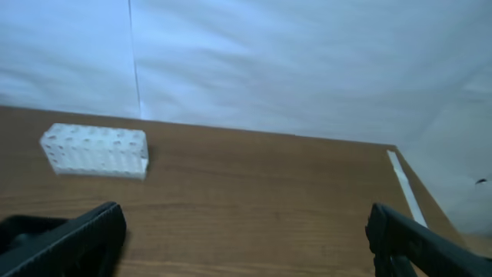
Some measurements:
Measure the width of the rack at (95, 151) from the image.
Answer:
10.5 centimeters, roughly.
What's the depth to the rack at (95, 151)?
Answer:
I'd say 49.2 centimeters.
